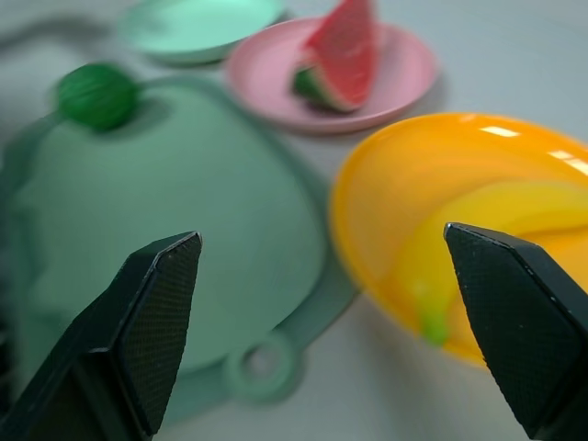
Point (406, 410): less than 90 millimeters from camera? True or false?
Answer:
False
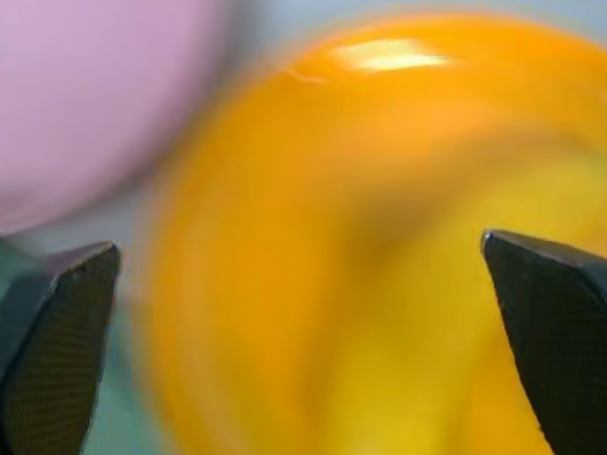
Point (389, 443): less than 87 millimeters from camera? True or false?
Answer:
False
